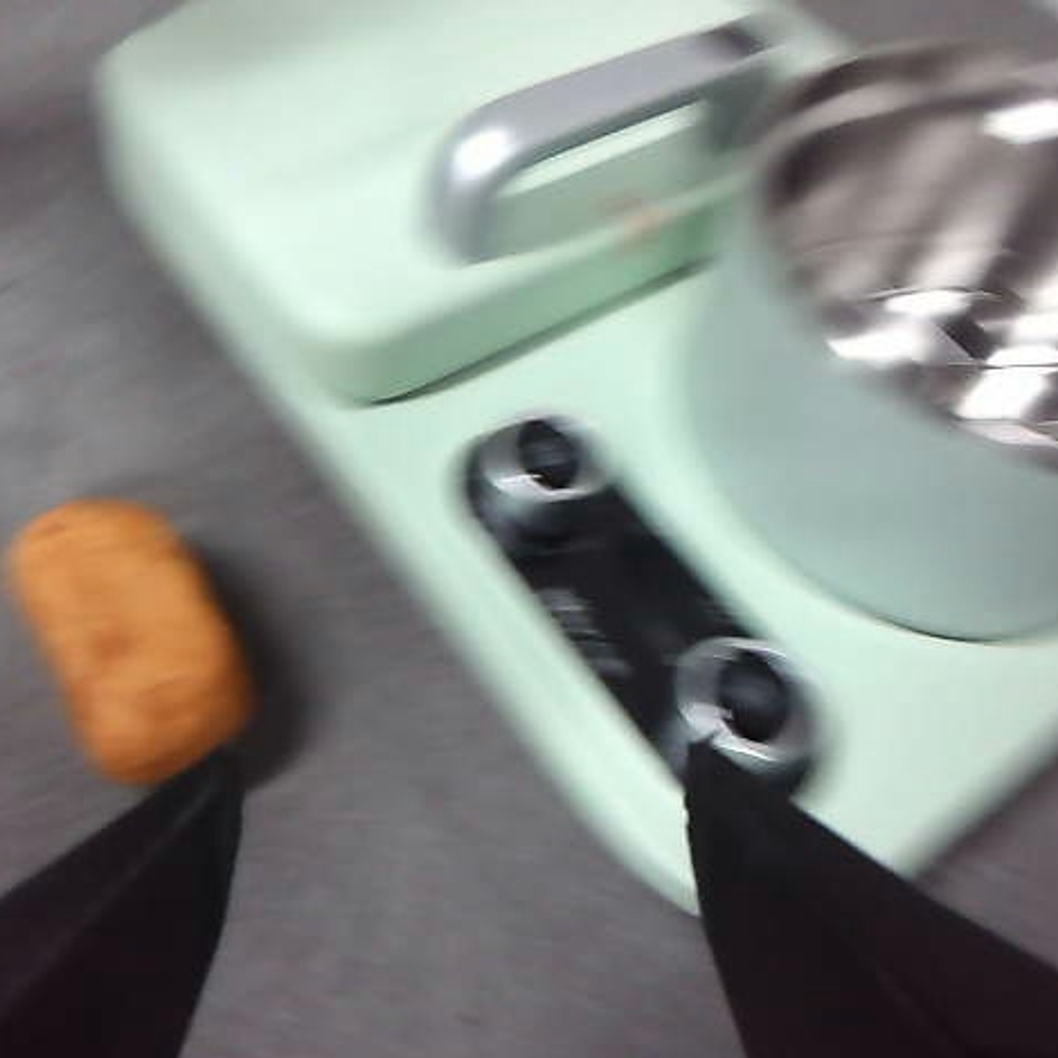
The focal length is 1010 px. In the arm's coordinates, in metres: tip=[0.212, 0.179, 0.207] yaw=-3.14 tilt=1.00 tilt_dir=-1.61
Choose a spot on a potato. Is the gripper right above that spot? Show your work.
Potato: pixel (124, 617)
Going straight down, the gripper lands at: (408, 1050)
Offset right in the picture ~ -0.085 m
Offset up in the picture ~ 0.099 m
Picture right, in the arm's axes = (cos(yaw), sin(yaw)) = (cos(-3.14), sin(-3.14)) = (-1.000, -0.002)
Picture up, in the arm's axes = (-sin(yaw), cos(yaw)) = (0.002, -1.000)
Move = offset right * picture right + offset up * picture up = -0.085 * (-1.000, -0.002) + 0.099 * (0.002, -1.000) = (0.085, -0.099) m
New position = tip + move = (0.212, 0.179) + (0.085, -0.099) = (0.297, 0.080) m
Distance to move = sqrt(0.085**2 + (-0.099)**2) = 0.130 m
Lined up (within 0.02 m)? 0.130 >= 0.02, so no
